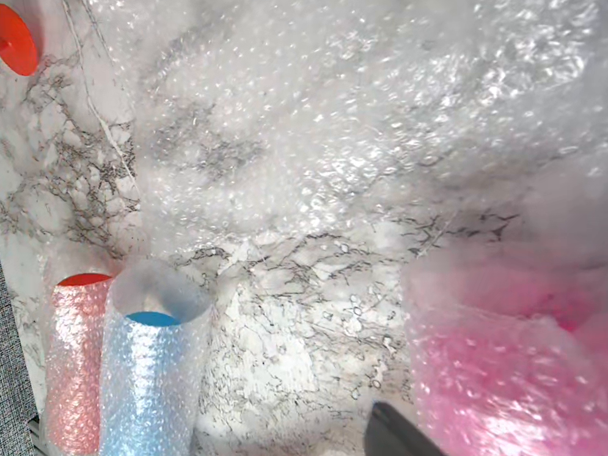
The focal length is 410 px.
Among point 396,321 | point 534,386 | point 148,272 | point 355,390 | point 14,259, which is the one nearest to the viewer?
point 534,386

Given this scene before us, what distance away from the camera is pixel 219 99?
0.30m

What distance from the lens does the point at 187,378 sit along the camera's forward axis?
1.124ft

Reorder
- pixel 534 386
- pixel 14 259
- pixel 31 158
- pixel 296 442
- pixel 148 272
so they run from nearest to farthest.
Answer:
pixel 534 386 → pixel 296 442 → pixel 148 272 → pixel 31 158 → pixel 14 259

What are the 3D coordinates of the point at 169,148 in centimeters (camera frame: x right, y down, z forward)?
(-11.7, -6.5, 34.1)

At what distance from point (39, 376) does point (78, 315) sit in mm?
376

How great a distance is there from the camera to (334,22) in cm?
25.5

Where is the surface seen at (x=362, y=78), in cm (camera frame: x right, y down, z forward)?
(3.2, -8.2, 25.7)

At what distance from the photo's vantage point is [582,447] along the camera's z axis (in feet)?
0.61

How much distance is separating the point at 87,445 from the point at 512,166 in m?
0.45

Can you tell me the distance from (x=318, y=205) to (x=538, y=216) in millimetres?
113

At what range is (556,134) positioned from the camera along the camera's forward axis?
229mm

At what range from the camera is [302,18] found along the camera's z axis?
10.34 inches

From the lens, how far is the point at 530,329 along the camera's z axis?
0.668ft

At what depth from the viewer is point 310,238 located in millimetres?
301

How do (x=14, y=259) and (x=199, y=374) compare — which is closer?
(x=199, y=374)

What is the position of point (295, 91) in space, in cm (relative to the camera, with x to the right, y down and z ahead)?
(-0.7, -8.4, 27.7)

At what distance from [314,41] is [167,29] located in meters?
0.13

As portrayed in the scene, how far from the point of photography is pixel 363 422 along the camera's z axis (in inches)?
12.67

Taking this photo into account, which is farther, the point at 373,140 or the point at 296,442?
the point at 296,442

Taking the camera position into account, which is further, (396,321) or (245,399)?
(245,399)

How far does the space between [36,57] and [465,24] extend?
0.41m

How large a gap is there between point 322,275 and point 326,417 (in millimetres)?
106
